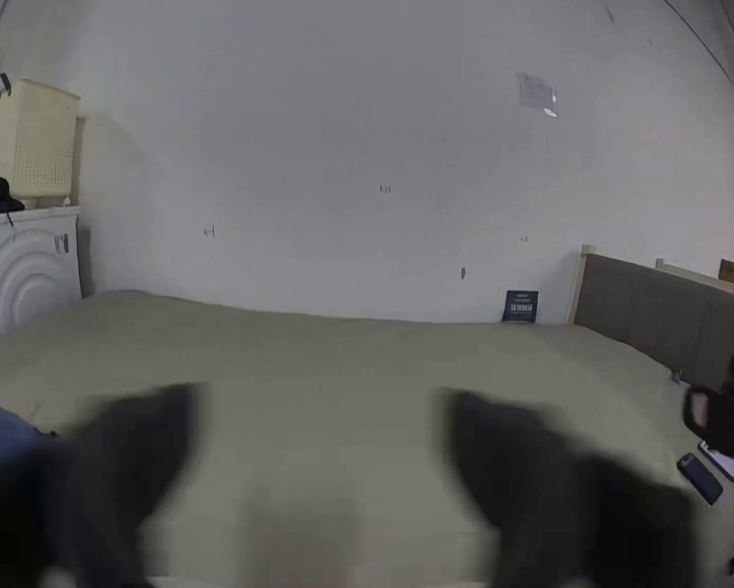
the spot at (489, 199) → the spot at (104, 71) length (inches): 70
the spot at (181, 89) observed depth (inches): 32
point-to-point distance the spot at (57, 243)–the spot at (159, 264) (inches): 18
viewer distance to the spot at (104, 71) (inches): 28
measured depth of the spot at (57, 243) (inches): 27
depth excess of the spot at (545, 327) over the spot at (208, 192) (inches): 7
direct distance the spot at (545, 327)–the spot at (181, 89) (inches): 69
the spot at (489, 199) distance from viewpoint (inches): 43
